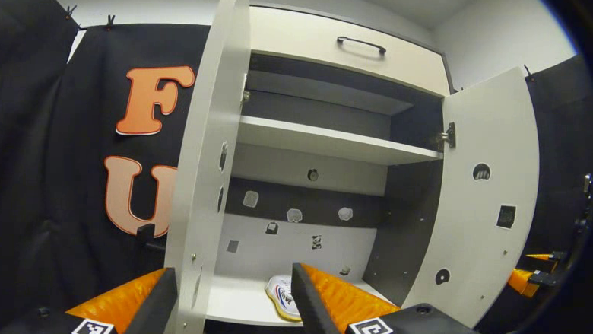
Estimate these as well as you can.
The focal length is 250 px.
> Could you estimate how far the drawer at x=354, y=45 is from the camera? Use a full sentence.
From the viewpoint of this photo, the drawer at x=354, y=45 is 48.0 cm away.
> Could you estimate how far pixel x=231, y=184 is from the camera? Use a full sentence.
From the viewpoint of this photo, pixel x=231, y=184 is 68.2 cm away.
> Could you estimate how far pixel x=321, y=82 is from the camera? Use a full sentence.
From the viewpoint of this photo, pixel x=321, y=82 is 58.3 cm away.
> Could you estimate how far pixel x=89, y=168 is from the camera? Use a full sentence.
From the viewpoint of this photo, pixel x=89, y=168 is 66.0 cm away.
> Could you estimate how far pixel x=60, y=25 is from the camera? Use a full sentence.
From the viewpoint of this photo, pixel x=60, y=25 is 46.2 cm away.
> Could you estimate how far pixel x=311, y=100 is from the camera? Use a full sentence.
From the viewpoint of this photo, pixel x=311, y=100 is 74.0 cm away.
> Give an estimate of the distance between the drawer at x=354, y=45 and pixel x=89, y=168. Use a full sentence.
Going straight from the drawer at x=354, y=45 to pixel x=89, y=168 covers 97.9 cm.
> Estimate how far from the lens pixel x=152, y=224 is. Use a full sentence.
The depth of pixel x=152, y=224 is 70.7 cm.
